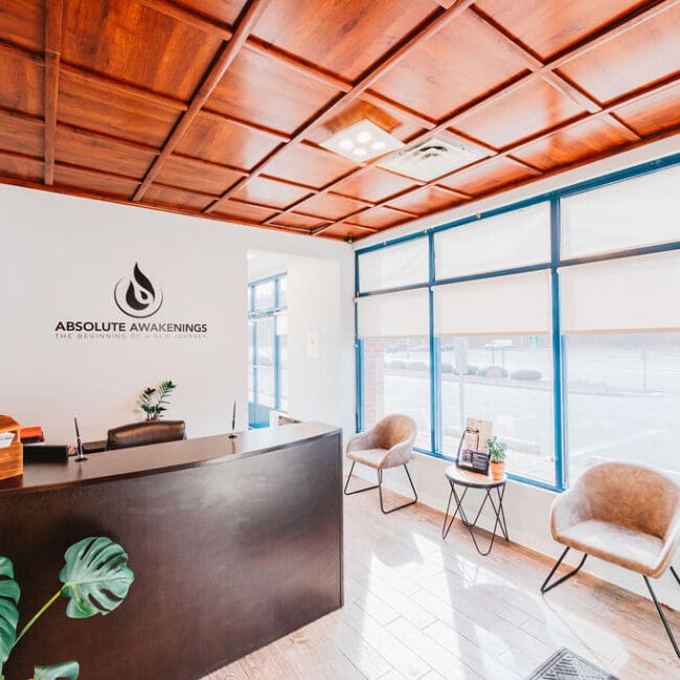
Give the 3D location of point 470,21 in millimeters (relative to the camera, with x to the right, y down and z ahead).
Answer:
(546, -1335, 1806)

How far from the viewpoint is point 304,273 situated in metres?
6.23

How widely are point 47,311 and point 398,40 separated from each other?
3.48m

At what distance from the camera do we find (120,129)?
8.82ft

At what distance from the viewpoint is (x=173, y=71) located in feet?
6.95

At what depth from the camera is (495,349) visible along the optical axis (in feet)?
13.4

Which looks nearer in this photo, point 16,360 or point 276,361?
point 16,360

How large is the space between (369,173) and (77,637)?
332 centimetres

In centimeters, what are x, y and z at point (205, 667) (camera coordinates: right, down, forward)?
(-70, 170, 224)

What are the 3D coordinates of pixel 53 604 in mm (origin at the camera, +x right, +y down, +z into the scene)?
(-1222, 1128, 1840)

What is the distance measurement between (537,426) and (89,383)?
13.2 feet

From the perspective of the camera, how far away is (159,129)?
2.69 m

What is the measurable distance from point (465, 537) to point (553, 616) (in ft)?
3.77

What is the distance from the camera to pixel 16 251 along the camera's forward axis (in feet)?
11.8

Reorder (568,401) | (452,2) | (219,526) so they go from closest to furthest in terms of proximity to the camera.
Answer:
(452,2) < (219,526) < (568,401)

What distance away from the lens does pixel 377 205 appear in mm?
4230

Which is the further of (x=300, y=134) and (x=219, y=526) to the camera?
(x=300, y=134)

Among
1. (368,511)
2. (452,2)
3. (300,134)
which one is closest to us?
(452,2)

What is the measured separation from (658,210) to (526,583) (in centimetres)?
277

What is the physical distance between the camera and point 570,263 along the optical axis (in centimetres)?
339

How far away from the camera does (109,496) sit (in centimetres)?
195

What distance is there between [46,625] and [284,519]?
1.16m

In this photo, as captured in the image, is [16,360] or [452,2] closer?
[452,2]
